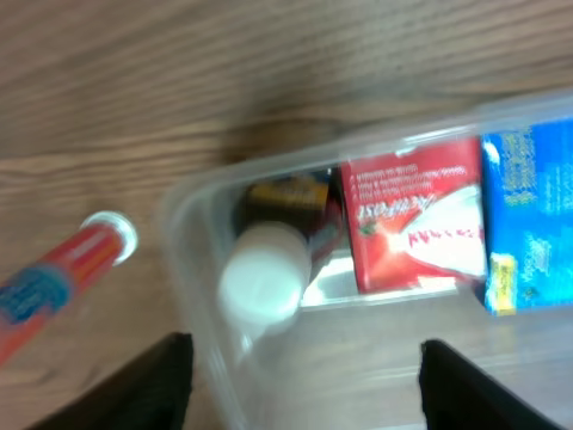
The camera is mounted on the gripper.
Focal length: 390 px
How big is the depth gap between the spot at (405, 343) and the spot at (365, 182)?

2.9 in

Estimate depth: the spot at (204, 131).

9.1 in

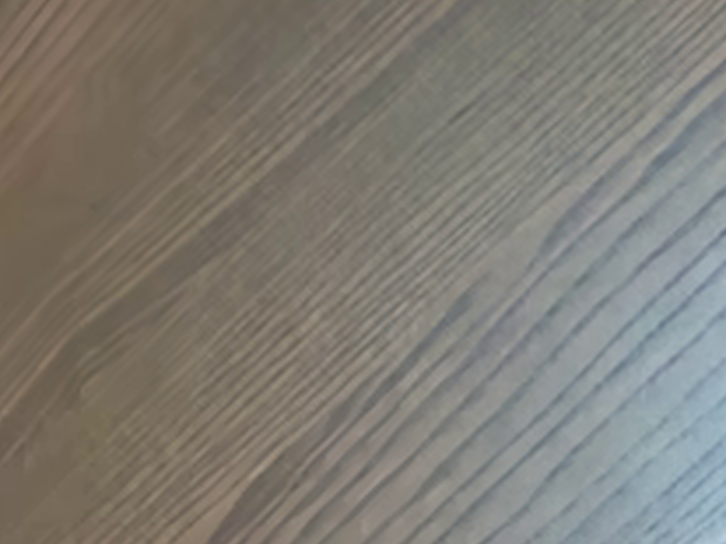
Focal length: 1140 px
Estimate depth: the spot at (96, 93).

19.6 in

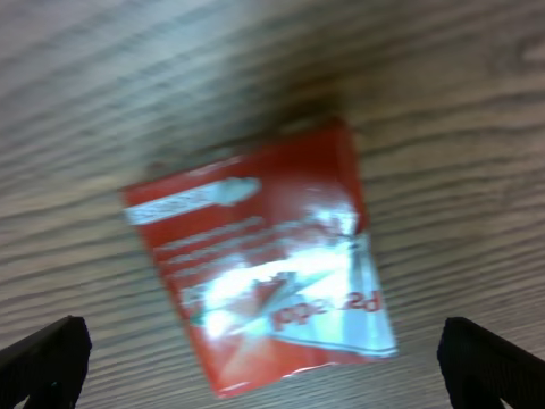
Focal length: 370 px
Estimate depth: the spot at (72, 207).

5.4 in

